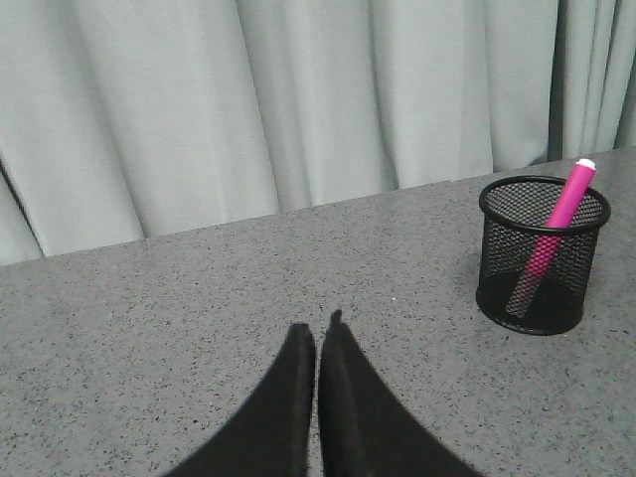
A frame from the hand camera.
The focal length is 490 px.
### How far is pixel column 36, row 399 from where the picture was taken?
36.7 cm

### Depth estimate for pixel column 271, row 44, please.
52.4 cm

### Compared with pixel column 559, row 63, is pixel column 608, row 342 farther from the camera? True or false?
false

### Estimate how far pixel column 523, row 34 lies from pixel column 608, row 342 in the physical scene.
39.1 cm

